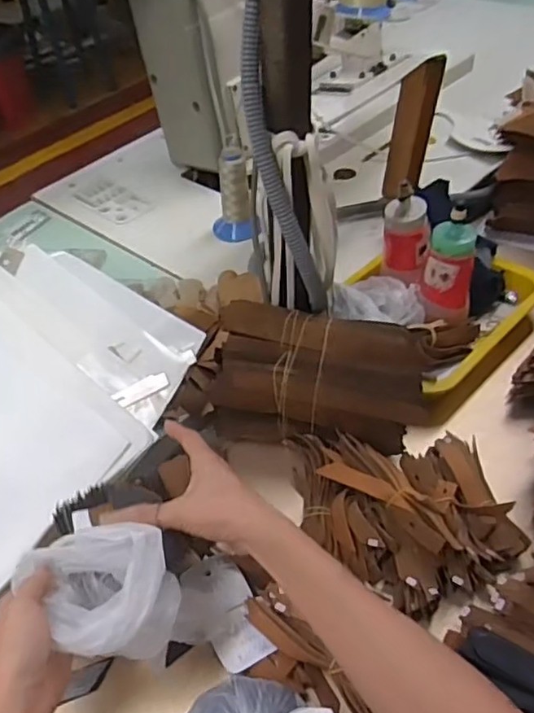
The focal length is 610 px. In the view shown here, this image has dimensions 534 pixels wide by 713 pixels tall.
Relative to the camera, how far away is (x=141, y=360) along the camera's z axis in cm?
59.5

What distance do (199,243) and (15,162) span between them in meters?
2.08

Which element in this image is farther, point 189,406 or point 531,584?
point 189,406

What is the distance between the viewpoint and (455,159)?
103.4cm

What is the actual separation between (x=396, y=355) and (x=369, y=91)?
0.73 metres

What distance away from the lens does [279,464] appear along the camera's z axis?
0.62 meters

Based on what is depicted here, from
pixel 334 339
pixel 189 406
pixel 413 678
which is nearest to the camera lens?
pixel 413 678

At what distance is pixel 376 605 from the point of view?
378mm

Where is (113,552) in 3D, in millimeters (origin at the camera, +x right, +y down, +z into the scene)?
(-106, 135, 398)

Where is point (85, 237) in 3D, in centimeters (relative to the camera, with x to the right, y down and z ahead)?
(-26.5, -16.9, 89.2)

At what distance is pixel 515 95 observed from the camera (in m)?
0.92

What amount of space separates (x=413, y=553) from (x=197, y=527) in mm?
193

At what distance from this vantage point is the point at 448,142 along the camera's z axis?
1.05 metres

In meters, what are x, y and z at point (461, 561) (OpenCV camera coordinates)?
(0.165, 0.176, 0.513)

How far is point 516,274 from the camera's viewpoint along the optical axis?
0.78 meters

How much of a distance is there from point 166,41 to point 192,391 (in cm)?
51.9

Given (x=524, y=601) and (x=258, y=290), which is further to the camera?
(x=258, y=290)

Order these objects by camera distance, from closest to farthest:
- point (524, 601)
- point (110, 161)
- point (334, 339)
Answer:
point (524, 601) → point (334, 339) → point (110, 161)

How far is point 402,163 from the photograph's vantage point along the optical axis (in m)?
0.85

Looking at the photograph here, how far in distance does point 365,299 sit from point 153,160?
554 millimetres

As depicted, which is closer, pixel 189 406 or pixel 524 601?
pixel 524 601

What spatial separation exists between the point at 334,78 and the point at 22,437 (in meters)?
0.93

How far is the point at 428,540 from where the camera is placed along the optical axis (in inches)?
19.74
